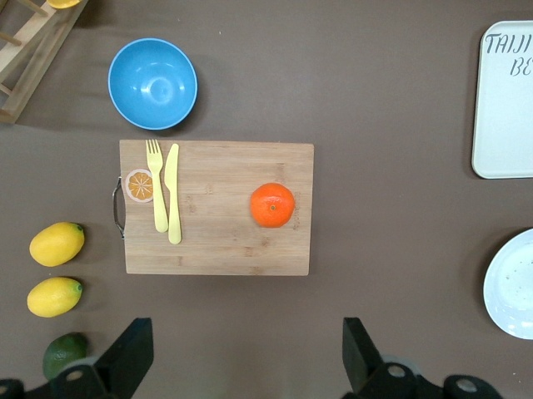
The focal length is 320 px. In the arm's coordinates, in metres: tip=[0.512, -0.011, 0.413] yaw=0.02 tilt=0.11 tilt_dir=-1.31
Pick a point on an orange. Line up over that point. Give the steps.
Orange: pixel (273, 204)
Where the gripper would land: (256, 199)
Offset right in the image: about 0.026 m
Offset up in the image: about -0.008 m
Image right, in the arm's axes = (cos(yaw), sin(yaw)) = (cos(0.02), sin(0.02)) = (1.000, 0.020)
Image up, in the arm's axes = (-sin(yaw), cos(yaw)) = (-0.020, 1.000)
Move = offset right * image right + offset up * image up = 0.026 * (1.000, 0.020) + (-0.008) * (-0.020, 1.000) = (0.026, -0.007) m
Goal = tip + move = (0.512, -0.011) + (0.026, -0.007) = (0.538, -0.018) m
Distance to move = sqrt(0.026^2 + (-0.007)^2) = 0.027 m
Already lined up (within 0.02 m)? 0.027 >= 0.02, so no
